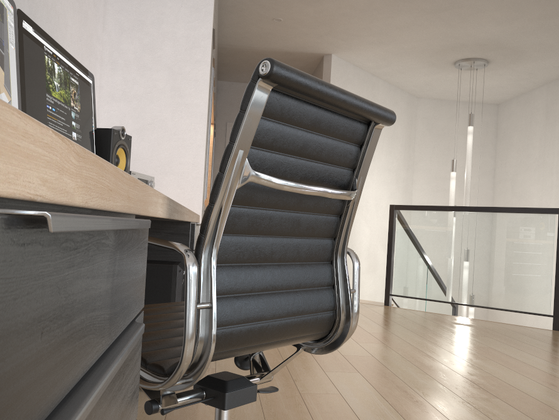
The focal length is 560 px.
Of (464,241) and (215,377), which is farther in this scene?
(464,241)

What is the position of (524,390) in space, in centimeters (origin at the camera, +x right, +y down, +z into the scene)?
(116, 86, 263)

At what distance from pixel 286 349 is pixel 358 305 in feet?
6.38

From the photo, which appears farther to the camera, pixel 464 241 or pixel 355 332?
pixel 464 241

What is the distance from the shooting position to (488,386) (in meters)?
2.67

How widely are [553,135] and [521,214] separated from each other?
256 centimetres

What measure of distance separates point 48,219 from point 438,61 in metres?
6.64

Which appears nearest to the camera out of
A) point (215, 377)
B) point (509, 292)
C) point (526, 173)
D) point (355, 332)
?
point (215, 377)

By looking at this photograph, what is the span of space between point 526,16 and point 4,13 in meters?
4.71

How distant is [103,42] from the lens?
312cm

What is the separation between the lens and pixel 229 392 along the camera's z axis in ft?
3.97

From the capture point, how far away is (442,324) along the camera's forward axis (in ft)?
14.8

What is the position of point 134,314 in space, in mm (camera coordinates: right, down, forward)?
(-178, 127, 677)

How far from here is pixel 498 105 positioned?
27.0 ft

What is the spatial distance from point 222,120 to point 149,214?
280 inches

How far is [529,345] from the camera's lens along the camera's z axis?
381 centimetres

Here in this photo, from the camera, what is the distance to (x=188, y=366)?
3.15 feet

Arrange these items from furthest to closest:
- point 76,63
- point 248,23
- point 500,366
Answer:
point 248,23 → point 500,366 → point 76,63

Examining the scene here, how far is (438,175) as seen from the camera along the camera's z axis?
809cm

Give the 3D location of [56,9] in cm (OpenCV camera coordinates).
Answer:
(-90, -81, 226)

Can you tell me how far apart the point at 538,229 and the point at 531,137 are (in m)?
3.02

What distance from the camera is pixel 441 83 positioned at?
7261 mm

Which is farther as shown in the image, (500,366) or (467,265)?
(467,265)
